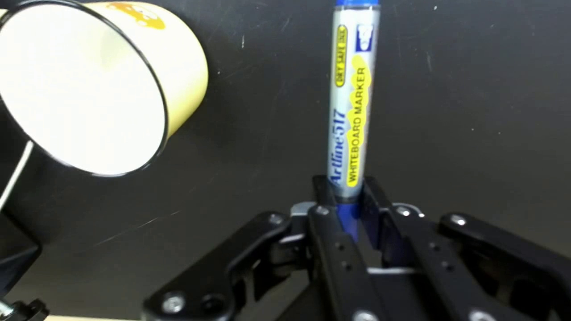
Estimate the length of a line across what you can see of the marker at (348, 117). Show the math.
True size ≈ 1.7 cm
Endpoints: (329, 116), (368, 119)
Size in the image = √((368 − 329)² + (119 − 116)²) = 39 px
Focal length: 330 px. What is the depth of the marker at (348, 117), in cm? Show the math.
Depth = focal length × true size ÷ size in the image = 330 × 1.7 ÷ 39 = 14.4 cm
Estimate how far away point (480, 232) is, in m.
0.113
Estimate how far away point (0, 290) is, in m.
0.318
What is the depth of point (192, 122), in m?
0.267
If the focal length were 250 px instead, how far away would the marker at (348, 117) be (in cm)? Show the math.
Depth = focal length × true size ÷ size in the image = 250 × 1.7 ÷ 39 = 10.9 cm
